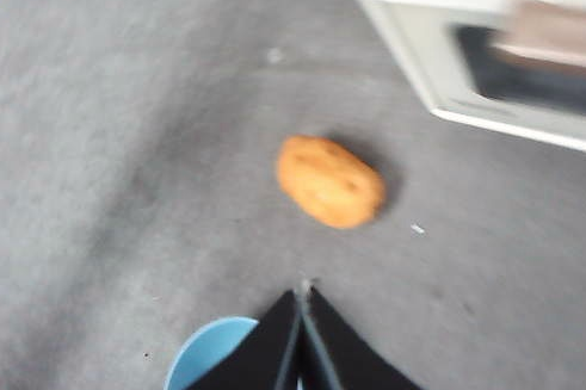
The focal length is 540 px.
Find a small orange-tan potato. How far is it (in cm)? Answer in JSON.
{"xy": [332, 184], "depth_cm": 39.9}
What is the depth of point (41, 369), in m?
0.538
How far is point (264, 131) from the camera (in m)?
0.506
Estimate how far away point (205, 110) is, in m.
0.545
